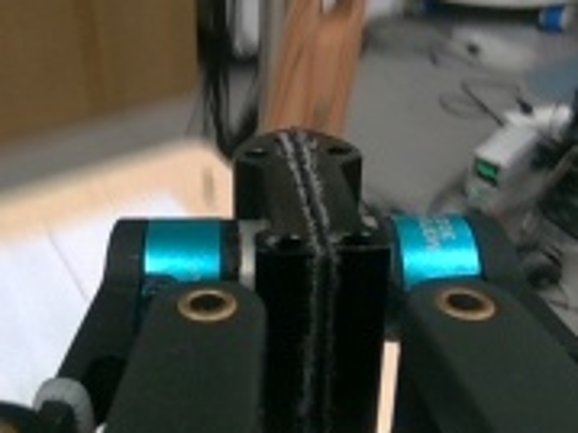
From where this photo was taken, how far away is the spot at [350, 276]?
0.087m

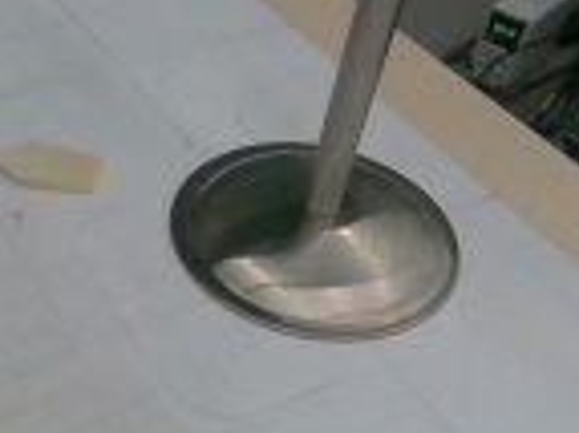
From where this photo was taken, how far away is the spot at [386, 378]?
0.407m

